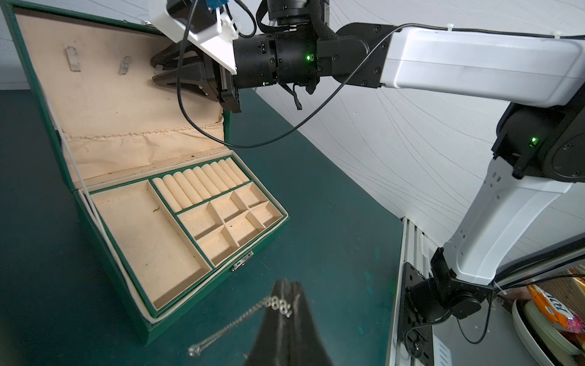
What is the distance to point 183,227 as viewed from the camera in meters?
0.25

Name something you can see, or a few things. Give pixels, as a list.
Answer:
- thin silver jewelry chain (234, 323)

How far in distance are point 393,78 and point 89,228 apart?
36.4cm

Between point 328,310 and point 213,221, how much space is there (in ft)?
0.77

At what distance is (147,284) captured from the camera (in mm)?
204

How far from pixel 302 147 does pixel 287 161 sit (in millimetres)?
122

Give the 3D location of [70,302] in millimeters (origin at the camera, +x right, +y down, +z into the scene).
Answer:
(-226, 122, 211)

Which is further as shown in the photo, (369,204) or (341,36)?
(369,204)

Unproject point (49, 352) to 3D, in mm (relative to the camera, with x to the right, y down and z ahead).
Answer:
(-218, 149, 185)

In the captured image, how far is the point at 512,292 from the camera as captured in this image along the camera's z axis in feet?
1.93

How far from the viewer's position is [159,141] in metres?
0.28

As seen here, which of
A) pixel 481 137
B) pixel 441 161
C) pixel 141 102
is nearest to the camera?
pixel 141 102

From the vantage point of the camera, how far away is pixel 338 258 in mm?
430

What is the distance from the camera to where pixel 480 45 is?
21.2 cm

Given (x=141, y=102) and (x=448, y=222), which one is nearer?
(x=141, y=102)

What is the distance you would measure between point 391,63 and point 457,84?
3.15 inches

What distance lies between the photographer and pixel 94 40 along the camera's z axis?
0.639ft

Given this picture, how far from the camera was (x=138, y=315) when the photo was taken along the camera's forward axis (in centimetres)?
19.1
